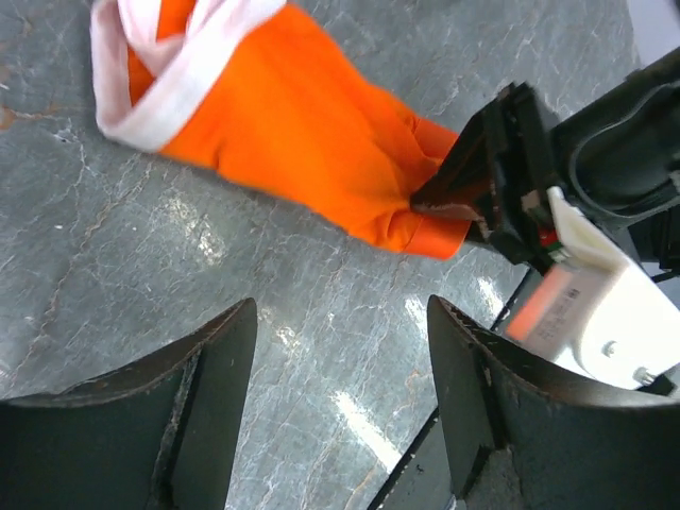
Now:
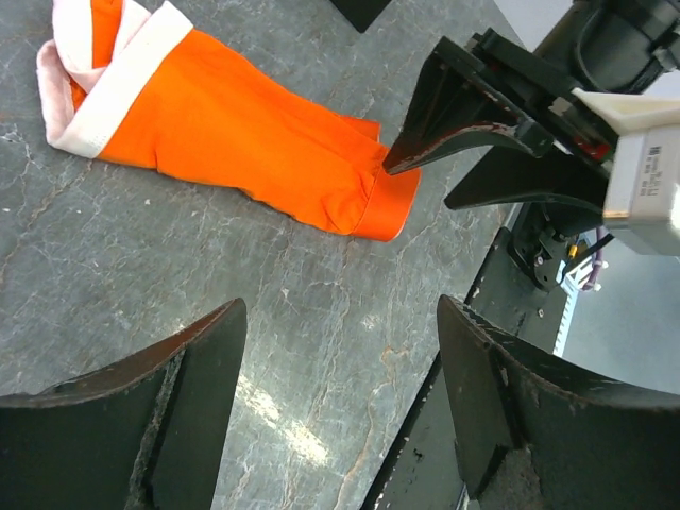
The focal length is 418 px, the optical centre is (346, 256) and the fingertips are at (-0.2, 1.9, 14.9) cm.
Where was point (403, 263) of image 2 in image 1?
[446, 284]
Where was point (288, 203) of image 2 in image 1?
[345, 220]
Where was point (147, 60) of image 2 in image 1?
[227, 42]
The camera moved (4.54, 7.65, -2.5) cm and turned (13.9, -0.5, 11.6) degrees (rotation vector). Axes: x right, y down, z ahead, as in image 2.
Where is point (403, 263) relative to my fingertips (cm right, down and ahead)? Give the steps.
Same point in image 1: (446, 284)
Lens distortion: small
With the camera's turn undone = (446, 284) rotated by (-13.9, 0.5, -11.6) degrees = (468, 367)
Parallax in y = 367 - 263 = 104 px
Pixels from centre = 367 - 256 = 111 px
Depth = (focal length * move down - pixels from centre * move ahead) / parallax = (418 * 7.65 - 111 * (-2.5)) / 104 = (3197.7 - (-277.5)) / 104 = 3475.2 / 104 = 33.4 cm
Right of the camera = (x - centre x) * depth / focal length = (403 - 346) * 33.4 / 418 = 4.6 cm
Down from the camera = (y - centre y) * depth / focal length = (263 - 256) * 33.4 / 418 = 0.6 cm
From the fingertips = (right, down, depth) - fingertips = (4.6, 0.6, 33.4) - (-0.2, 1.9, 14.9) = (4.8, -1.3, 18.5) cm
Would closing now pinch that exact spot? no
